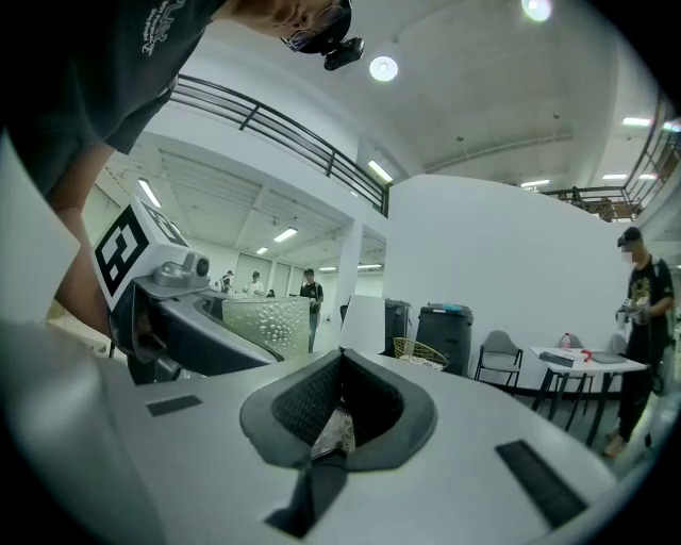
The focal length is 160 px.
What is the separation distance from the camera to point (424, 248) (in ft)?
8.36

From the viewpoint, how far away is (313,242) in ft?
14.55

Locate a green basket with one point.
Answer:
(266, 319)

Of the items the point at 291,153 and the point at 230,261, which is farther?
the point at 230,261

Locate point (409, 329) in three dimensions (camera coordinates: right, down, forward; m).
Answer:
(1.043, 0.928, 2.354)

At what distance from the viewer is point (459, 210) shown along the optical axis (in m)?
2.19

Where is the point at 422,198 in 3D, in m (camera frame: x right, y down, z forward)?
(1.517, -1.373, 2.725)

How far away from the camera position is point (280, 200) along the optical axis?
274.9 centimetres

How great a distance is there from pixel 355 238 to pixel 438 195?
5.669 ft

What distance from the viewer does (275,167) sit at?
5.762 ft

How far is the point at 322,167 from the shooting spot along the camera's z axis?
241.6 centimetres

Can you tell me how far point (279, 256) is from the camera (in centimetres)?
599.8

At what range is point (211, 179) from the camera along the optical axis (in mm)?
2033

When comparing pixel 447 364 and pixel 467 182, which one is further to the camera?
pixel 467 182

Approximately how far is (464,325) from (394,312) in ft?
2.82

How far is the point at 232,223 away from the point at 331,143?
3.12 meters

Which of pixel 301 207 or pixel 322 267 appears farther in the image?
pixel 322 267

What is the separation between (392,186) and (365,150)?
7.743 ft
